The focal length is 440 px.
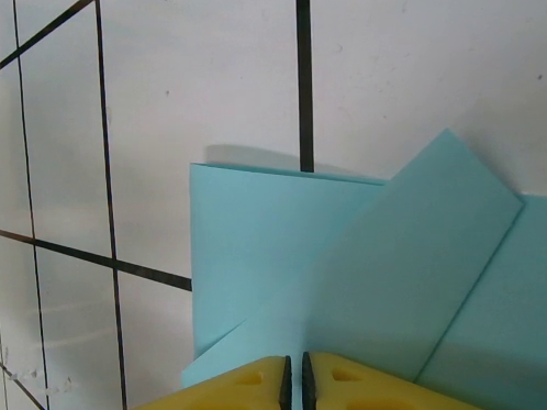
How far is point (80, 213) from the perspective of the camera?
188 millimetres

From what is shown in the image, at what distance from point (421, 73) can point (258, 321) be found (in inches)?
2.63

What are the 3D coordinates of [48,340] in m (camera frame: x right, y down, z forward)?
(-0.121, 0.073, 0.235)

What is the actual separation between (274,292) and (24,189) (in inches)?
7.87

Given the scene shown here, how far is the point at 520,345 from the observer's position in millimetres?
65

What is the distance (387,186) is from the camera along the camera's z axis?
0.080 metres

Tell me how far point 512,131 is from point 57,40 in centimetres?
19.2

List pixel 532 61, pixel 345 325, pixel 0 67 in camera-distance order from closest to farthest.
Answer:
pixel 532 61, pixel 345 325, pixel 0 67

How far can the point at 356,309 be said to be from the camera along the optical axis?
8.6 cm

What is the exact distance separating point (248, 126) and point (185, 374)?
0.079m

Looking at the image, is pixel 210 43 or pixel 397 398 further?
pixel 210 43

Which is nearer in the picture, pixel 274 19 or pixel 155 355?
pixel 274 19

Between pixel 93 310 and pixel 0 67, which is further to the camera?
pixel 0 67

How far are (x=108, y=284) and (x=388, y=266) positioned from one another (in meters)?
0.129

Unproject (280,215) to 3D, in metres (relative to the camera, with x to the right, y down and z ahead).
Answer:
(0.002, 0.003, 0.100)

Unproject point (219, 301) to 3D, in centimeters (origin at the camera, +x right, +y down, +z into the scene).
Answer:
(-1.5, 2.6, 11.8)

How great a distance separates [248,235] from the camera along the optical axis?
109 mm

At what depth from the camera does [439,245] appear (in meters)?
0.073

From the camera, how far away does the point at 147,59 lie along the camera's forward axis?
13.9 centimetres

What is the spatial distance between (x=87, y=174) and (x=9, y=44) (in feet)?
0.393

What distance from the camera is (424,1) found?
73 millimetres

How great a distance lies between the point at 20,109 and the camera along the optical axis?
23.8 cm

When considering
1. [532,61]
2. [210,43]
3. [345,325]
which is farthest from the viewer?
[210,43]
